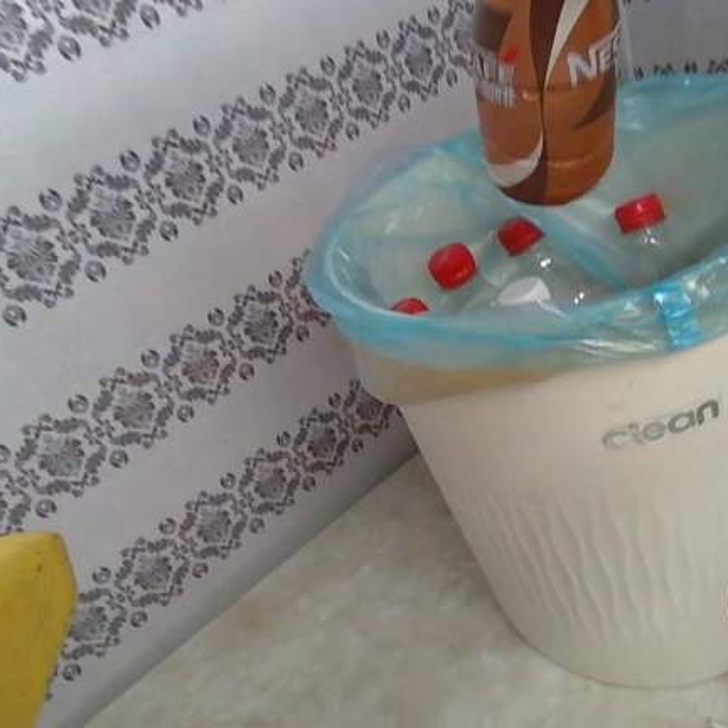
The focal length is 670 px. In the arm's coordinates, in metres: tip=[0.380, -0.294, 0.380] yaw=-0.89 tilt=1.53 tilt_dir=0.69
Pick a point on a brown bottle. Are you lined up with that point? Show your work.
Brown bottle: pixel (546, 63)
Spot straight below the gripper: below the image
Gap right in the image ≈ 0.065 m
Gap up in the image ≈ 0.201 m
Image right, in the arm's axes = (cos(yaw), sin(yaw)) = (cos(-0.89), sin(-0.89)) = (0.629, -0.777)
Image up, in the arm's axes = (-sin(yaw), cos(yaw)) = (0.777, 0.629)
Move = gap right × image right + gap up × image up = 0.065 × (0.629, -0.777) + 0.201 × (0.777, 0.629) = (0.197, 0.076) m
New position = tip + move = (0.380, -0.294) + (0.197, 0.076) = (0.577, -0.218) m
Distance to move = √(0.197² + 0.076²) = 0.211 m
Lined up (within 0.02 m)? 0.211 ≥ 0.02, so no
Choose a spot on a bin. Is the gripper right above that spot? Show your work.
Bin: pixel (627, 492)
Spot straight below the gripper: below the image
Gap right in the image ≈ 0.058 m
Gap up in the image ≈ 0.164 m
Image right, in the arm's axes = (cos(yaw), sin(yaw)) = (cos(-0.89), sin(-0.89)) = (0.629, -0.777)
Image up, in the arm's axes = (-sin(yaw), cos(yaw)) = (0.777, 0.629)
Move = gap right × image right + gap up × image up = 0.058 × (0.629, -0.777) + 0.164 × (0.777, 0.629) = (0.164, 0.058) m
New position = tip + move = (0.380, -0.294) + (0.164, 0.058) = (0.544, -0.236) m
Distance to move = √(0.164² + 0.058²) = 0.174 m
Lined up (within 0.02 m)? 0.174 ≥ 0.02, so no
